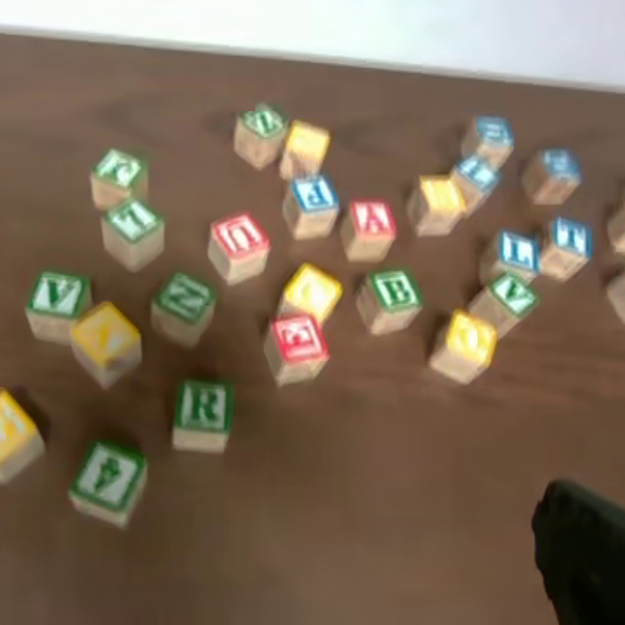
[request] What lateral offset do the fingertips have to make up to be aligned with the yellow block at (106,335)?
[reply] Left by 9 centimetres.
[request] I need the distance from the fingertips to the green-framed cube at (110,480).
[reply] ~21 centimetres.
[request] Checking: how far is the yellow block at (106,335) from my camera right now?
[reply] ~32 centimetres.
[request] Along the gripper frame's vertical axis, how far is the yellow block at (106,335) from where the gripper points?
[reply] Down by 8 centimetres.
